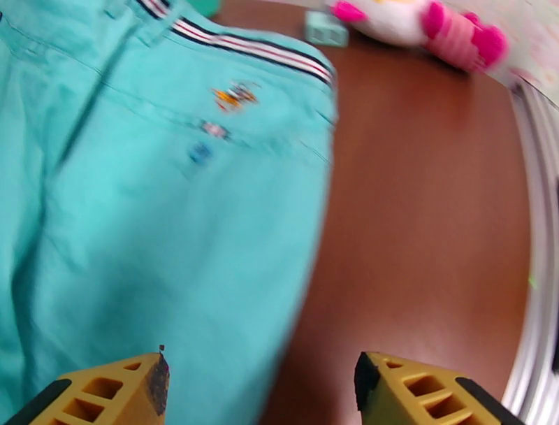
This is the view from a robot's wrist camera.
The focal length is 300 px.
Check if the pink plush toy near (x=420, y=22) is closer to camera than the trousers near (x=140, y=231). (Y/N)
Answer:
N
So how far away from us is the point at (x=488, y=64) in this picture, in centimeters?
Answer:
It's roughly 19.9 cm from the lens.
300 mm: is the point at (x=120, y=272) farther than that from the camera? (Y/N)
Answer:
N
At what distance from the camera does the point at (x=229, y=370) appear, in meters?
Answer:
Its depth is about 0.123 m.
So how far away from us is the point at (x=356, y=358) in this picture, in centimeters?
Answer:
13.3 cm or so.
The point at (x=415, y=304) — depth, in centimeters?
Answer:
Its depth is about 14.3 cm.
